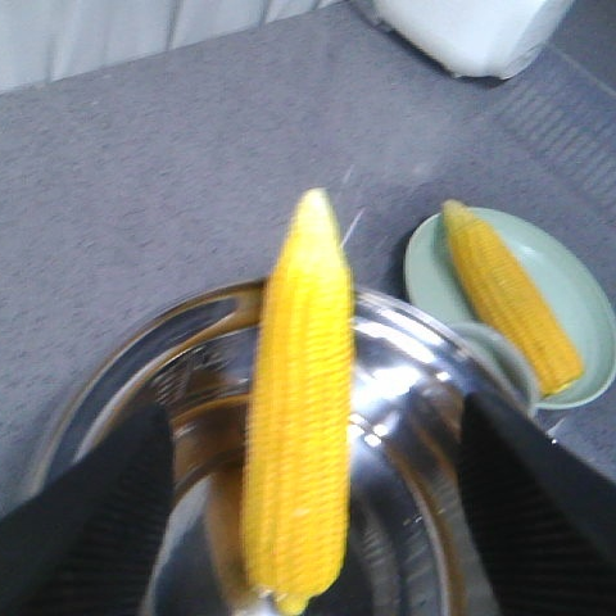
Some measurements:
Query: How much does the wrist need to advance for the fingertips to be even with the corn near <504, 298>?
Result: 36.3 centimetres
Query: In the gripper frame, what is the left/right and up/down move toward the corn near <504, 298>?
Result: right: 15.6 centimetres, then down: 12.6 centimetres
